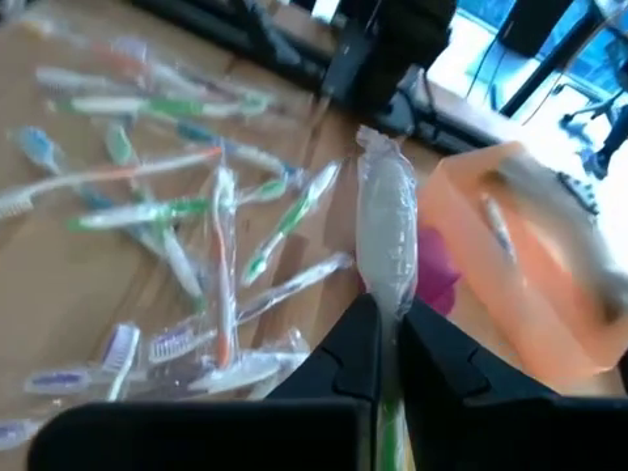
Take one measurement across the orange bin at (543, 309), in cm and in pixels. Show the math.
True size ≈ 25.3 cm
Opposite edges: (442, 160), (611, 366)
Size in the image = √((611 − 442)² + (366 − 160)²) = 266 px
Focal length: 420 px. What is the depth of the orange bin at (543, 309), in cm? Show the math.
Depth = focal length × true size / size in the image = 420 × 25.3 / 266 = 39.9 cm
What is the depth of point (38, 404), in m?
0.237
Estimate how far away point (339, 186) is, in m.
0.455
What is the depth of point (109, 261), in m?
0.307
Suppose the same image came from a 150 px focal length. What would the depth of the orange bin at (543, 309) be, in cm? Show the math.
Depth = focal length × true size / size in the image = 150 × 25.3 / 266 = 14.3 cm
